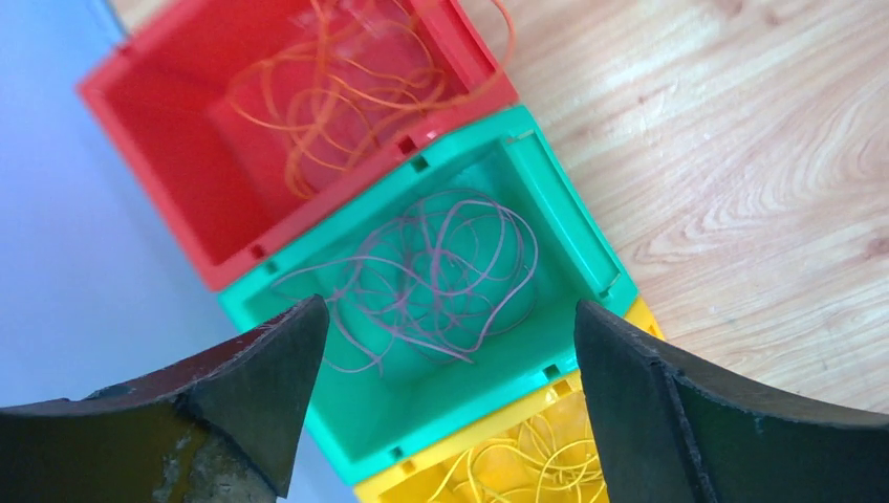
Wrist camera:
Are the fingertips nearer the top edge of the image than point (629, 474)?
yes

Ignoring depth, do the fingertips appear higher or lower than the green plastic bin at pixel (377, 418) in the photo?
higher

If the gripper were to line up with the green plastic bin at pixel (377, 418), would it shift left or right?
left

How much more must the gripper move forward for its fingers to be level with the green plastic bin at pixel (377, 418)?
0.6 inches

